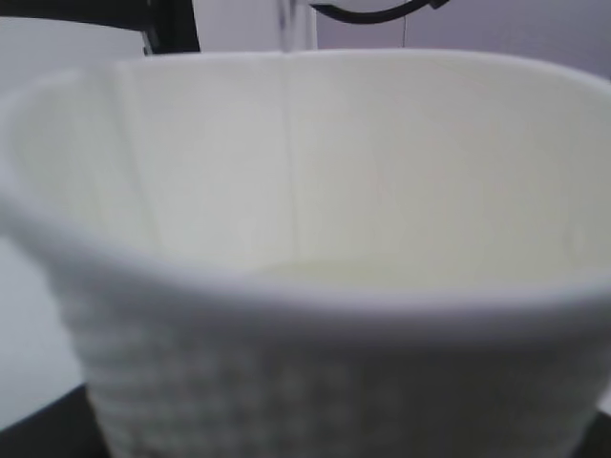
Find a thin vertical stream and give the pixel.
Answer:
[292, 161]

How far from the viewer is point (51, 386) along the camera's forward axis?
0.33 meters

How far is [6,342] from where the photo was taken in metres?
0.37

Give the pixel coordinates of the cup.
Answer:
[306,285]

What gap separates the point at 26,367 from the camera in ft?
1.13

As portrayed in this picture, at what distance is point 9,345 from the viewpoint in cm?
36.4

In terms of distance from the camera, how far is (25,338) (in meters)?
0.37

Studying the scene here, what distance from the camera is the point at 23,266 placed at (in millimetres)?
459

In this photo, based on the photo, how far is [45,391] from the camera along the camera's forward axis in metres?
0.32
